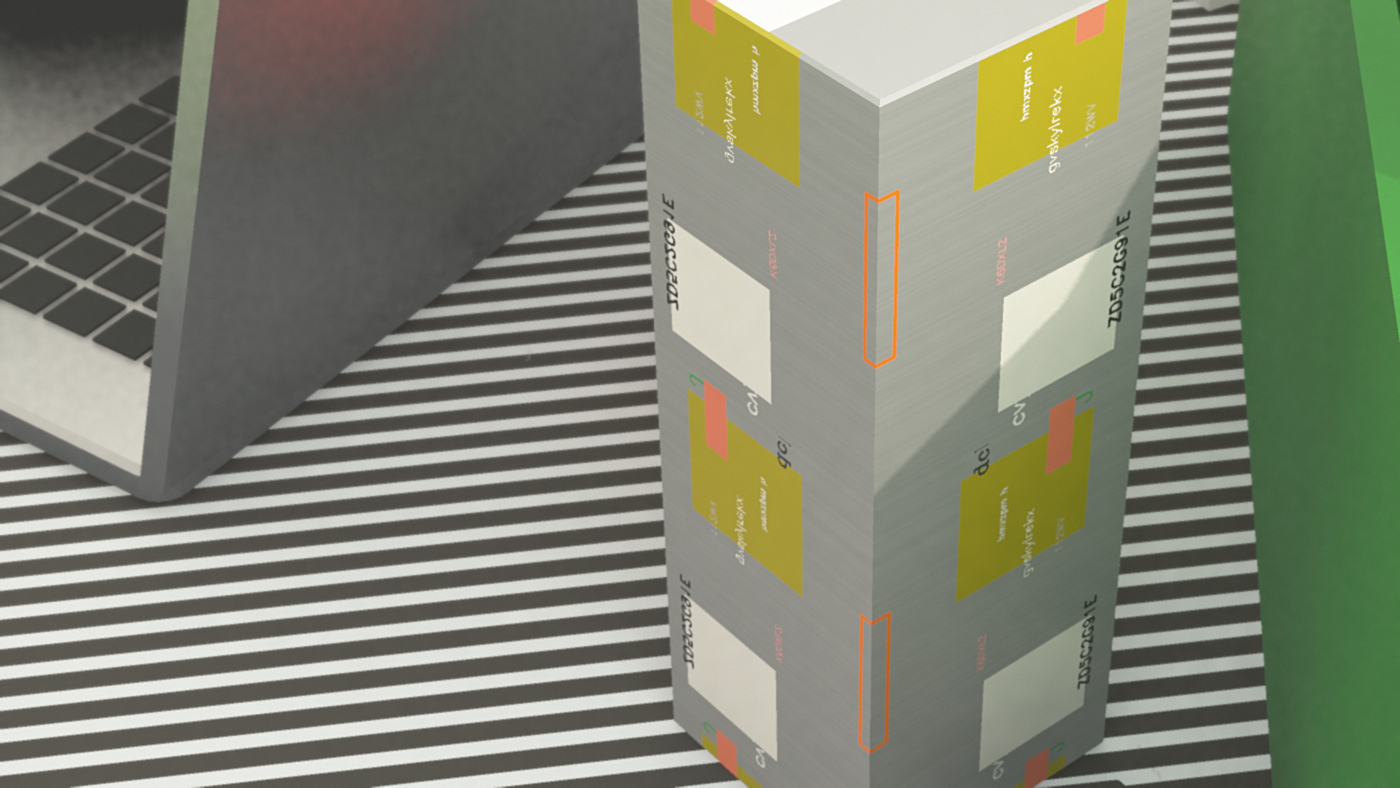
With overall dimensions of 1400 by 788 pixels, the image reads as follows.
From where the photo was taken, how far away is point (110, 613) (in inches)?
25.22

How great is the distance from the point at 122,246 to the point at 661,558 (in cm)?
19.7

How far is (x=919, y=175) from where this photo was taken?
45.5 centimetres

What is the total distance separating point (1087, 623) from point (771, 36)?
171mm

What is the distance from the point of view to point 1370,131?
482 mm

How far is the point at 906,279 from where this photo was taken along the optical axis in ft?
1.532

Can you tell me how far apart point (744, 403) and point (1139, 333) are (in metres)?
0.080

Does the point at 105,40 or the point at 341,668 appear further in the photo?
the point at 105,40

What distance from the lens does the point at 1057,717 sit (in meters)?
0.577

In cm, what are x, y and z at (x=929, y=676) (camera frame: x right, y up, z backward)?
(4.7, -5.8, -53.6)

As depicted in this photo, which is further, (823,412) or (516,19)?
(516,19)

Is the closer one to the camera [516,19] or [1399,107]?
[1399,107]

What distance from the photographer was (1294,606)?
22.07 inches

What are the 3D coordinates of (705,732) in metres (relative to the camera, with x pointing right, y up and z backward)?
(0.001, -0.077, -0.594)

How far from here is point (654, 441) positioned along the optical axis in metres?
0.686

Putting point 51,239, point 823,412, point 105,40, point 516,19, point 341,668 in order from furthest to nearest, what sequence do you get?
point 105,40, point 51,239, point 516,19, point 341,668, point 823,412

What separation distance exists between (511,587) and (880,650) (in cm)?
14.9

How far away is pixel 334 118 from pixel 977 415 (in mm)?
194

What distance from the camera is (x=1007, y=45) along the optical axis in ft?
1.487

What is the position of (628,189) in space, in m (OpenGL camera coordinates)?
(-0.021, 0.061, -0.778)

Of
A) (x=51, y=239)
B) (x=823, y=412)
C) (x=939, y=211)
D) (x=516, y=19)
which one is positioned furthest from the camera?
(x=51, y=239)

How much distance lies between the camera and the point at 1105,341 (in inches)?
20.35

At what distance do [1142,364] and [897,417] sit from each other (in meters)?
0.235
